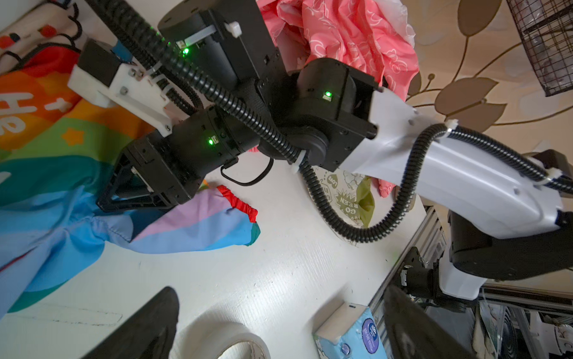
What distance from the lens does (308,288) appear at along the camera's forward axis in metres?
0.39

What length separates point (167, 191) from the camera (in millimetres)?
194

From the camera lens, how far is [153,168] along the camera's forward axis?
0.609 feet

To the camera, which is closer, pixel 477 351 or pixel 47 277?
pixel 47 277

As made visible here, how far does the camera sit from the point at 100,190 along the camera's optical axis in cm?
23.3

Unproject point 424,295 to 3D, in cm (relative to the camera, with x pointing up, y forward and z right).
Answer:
(-24.7, 50.0, 31.6)

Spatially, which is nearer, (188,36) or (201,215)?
(188,36)

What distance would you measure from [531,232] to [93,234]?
1.392 ft

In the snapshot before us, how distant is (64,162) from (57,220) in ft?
0.18

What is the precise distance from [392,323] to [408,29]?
0.51m

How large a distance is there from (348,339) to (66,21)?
22.08 inches

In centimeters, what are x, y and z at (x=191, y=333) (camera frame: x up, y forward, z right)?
(-18.1, 27.0, -12.0)

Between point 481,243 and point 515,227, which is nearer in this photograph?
point 515,227

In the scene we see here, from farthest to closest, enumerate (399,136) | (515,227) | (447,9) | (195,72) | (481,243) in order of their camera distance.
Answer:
(447,9) > (481,243) > (515,227) > (399,136) > (195,72)

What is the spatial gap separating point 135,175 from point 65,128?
0.331ft

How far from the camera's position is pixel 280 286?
13.92 inches

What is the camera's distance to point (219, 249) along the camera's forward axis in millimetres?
309

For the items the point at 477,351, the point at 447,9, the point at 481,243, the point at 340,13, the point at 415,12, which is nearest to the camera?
the point at 481,243

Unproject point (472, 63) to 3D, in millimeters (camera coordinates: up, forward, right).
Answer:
(282, 562, 483)

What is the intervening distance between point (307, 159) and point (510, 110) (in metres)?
0.68

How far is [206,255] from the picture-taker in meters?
0.30

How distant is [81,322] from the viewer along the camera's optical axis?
217 mm

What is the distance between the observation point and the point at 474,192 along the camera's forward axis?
18.4 centimetres
